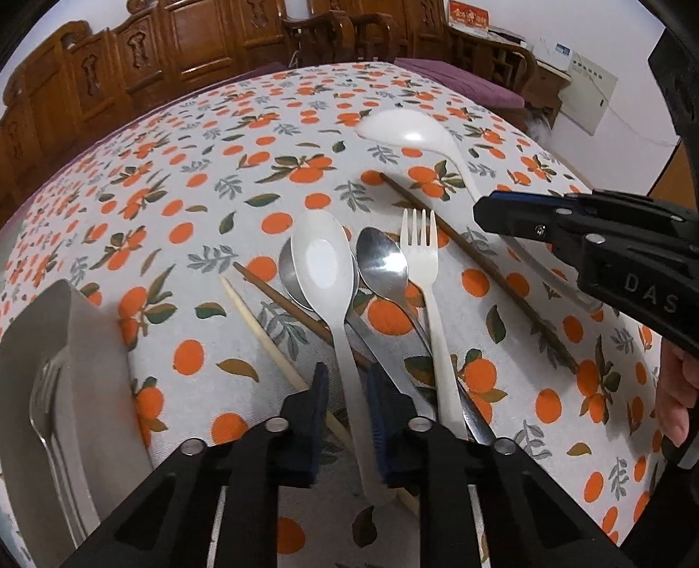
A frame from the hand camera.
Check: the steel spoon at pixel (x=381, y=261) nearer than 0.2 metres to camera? yes
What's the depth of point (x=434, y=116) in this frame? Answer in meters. Somewhere near 0.304 metres.
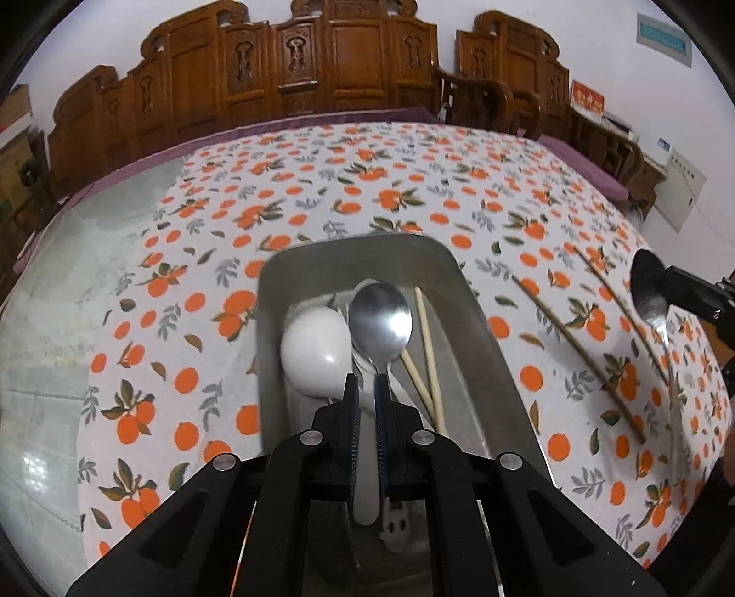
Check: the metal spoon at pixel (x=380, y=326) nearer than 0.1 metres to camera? no
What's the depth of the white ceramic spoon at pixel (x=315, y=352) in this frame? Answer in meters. Somewhere near 0.155 metres.
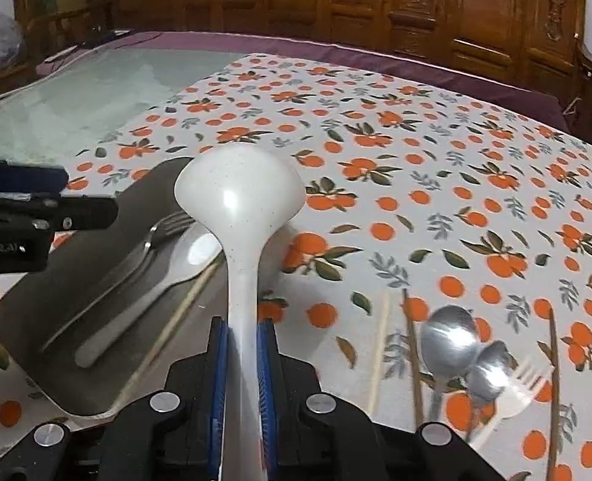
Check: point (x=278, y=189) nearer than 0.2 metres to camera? yes
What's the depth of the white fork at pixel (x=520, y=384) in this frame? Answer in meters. Somewhere near 0.207 metres.
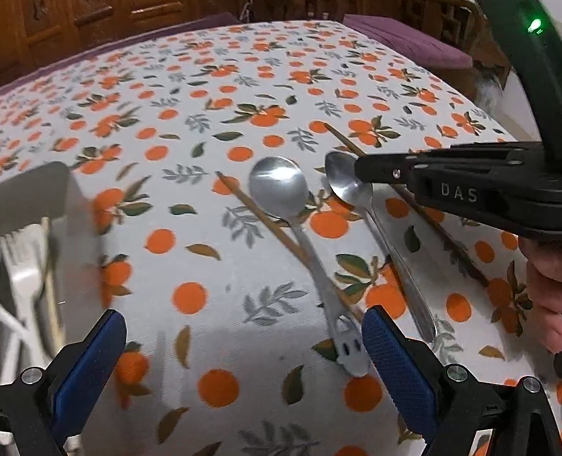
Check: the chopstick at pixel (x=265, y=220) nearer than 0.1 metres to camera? no
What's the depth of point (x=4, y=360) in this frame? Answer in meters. Somewhere near 0.122 metres.
